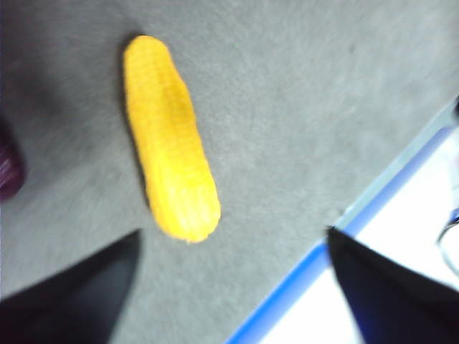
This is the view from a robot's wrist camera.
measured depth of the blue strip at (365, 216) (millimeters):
336
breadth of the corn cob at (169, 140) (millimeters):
41
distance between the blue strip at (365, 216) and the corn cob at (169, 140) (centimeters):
23
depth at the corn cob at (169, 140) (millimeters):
202
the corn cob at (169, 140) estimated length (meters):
0.14
